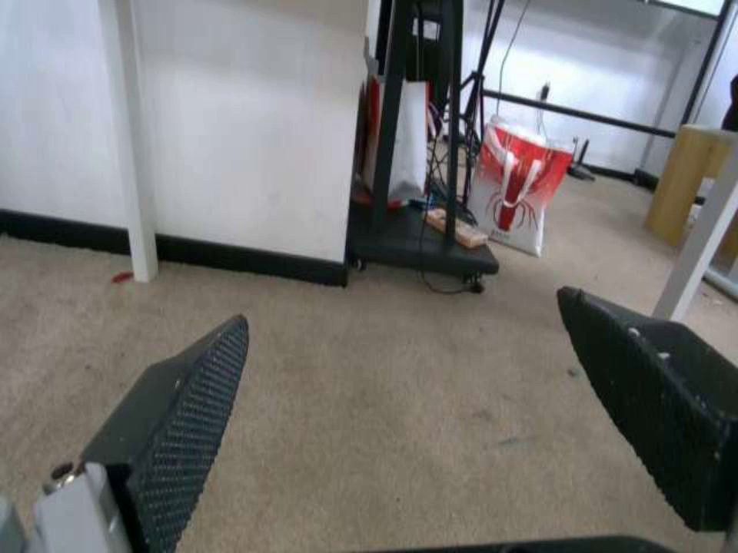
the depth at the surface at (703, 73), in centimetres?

254.4 cm.

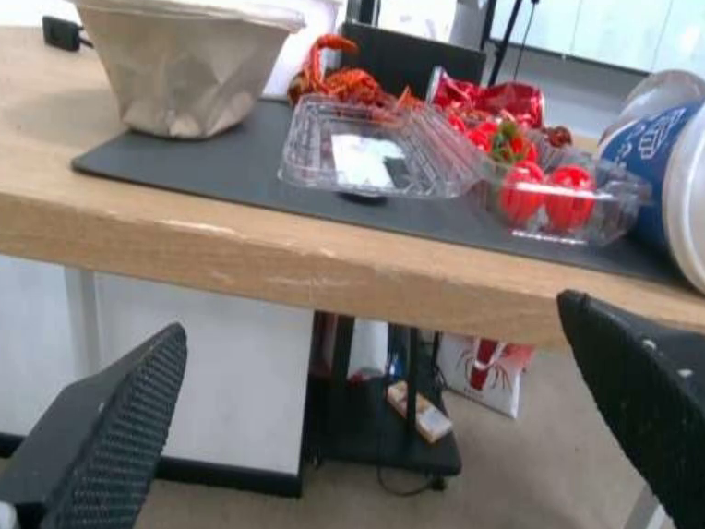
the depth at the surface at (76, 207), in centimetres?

17.9 cm.

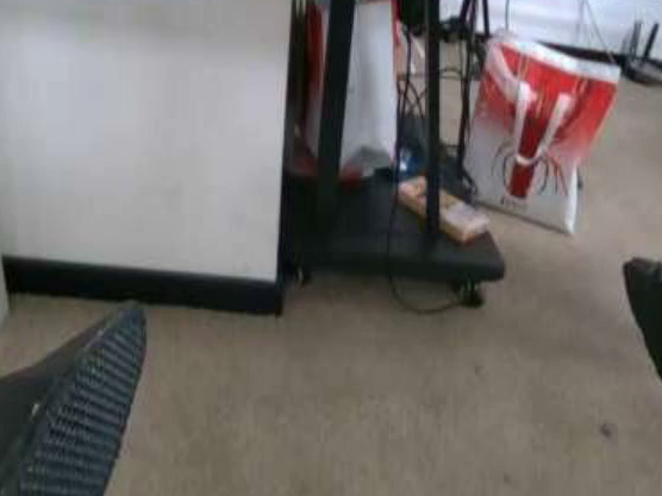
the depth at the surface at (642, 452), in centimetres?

83.9 cm.

